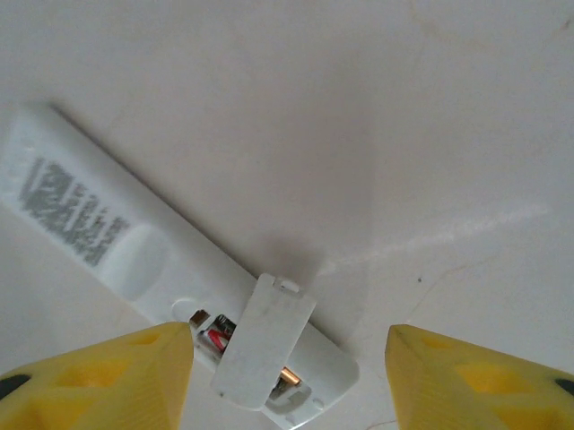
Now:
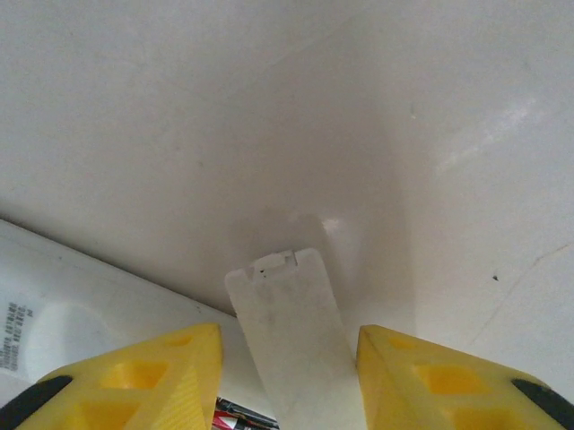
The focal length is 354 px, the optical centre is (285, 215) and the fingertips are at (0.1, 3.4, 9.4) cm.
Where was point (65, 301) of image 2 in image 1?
[152, 224]
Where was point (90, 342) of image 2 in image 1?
[154, 257]
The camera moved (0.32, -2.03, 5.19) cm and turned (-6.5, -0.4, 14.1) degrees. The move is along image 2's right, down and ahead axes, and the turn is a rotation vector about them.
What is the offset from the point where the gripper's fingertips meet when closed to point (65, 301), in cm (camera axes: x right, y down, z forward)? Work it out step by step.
Match in image 1: (152, 224)
Lens distortion: small
With the camera's turn undone = (152, 224) rotated by (6.5, 0.4, -14.1) degrees = (156, 216)
Parallax in x = 156 - 65 = 91 px
Pixels from centre = 156 - 285 = -129 px
Depth = (focal length * move right - pixels from centre * move ahead) / parallax = (354 * 0.32 - (-129) * 5.19) / 91 = (113.28 - (-669.51)) / 91 = 782.79 / 91 = 8.6 cm
Right of the camera = (x - centre x) * depth / focal length = (65 - 285) * 8.6 / 354 = -5.3 cm
Down from the camera = (y - centre y) * depth / focal length = (301 - 215) * 8.6 / 354 = 2.1 cm
Offset = (right, down, depth) - fingertips = (-5.3, 2.1, 8.6) - (0.1, 3.4, 9.4) = (-5.4, -1.3, -0.8) cm
If I closed now, would that point be between the fingertips? no
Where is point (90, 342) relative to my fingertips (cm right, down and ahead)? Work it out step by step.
Match in image 1: (154, 257)
Lens distortion: small
With the camera's turn undone = (154, 257) rotated by (6.5, 0.4, -14.1) degrees = (167, 247)
Parallax in y = 247 - 342 = -95 px
Pixels from centre = 247 - 215 = 32 px
Depth = (focal length * move down - pixels from centre * move ahead) / parallax = (354 * (-2.03) - 32 * 5.19) / (-95) = (-718.62 - 166.08) / (-95) = -884.7 / (-95) = 9.3 cm
Right of the camera = (x - centre x) * depth / focal length = (90 - 285) * 9.3 / 354 = -5.1 cm
Down from the camera = (y - centre y) * depth / focal length = (342 - 215) * 9.3 / 354 = 3.3 cm
Offset = (right, down, depth) - fingertips = (-5.1, 3.3, 9.3) - (0.1, 3.4, 9.4) = (-5.2, -0.1, -0.1) cm
If I closed now, would that point be between the fingertips? no
